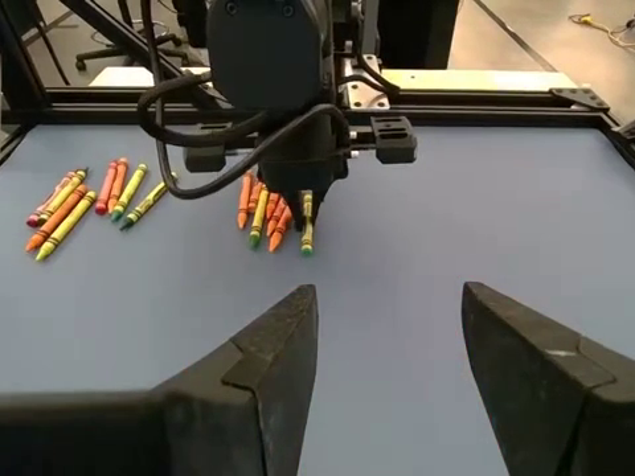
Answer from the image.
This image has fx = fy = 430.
depth reading for pixel column 513, row 396 ... 7.7 cm
distance camera to pixel column 89, row 50 ... 288.1 cm
nearest to cam (pixel column 521, row 78|pixel column 307, row 29) ... Pixel column 307, row 29
estimated depth of pixel column 541, row 158 ... 48.4 cm
lens-to-pixel column 222, row 86 distance ... 22.4 cm
depth of pixel column 381, row 210 ... 41.8 cm
dist pixel column 89, row 50 to pixel column 381, row 210 ... 315.0 cm
